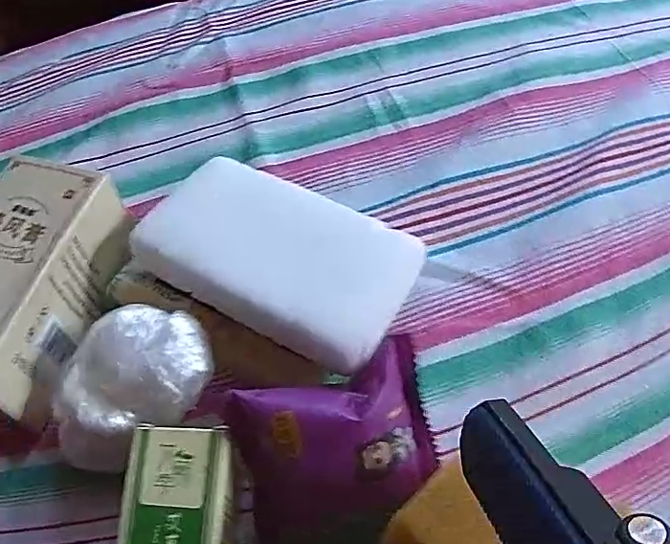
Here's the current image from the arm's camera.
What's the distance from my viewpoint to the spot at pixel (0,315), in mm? 175 millimeters
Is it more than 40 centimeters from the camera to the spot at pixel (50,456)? no
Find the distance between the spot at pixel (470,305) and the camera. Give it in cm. 23.0 centimeters
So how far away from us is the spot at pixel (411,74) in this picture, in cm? 30.4 centimeters
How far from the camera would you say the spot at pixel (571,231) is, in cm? 24.4 centimeters
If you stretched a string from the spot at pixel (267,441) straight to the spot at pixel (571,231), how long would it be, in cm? 15.9 centimeters
